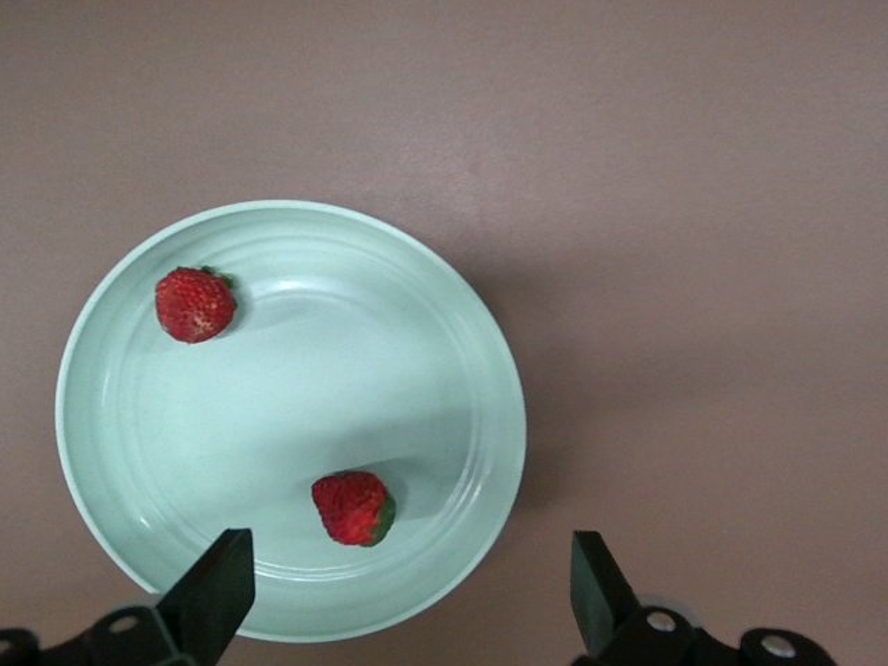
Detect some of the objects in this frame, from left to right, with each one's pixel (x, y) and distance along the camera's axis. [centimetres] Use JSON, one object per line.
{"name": "red strawberry", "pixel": [192, 304], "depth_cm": 21.3}
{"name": "light green plate", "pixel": [351, 343], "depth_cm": 23.7}
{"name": "red strawberry", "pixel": [354, 507], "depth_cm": 23.2}

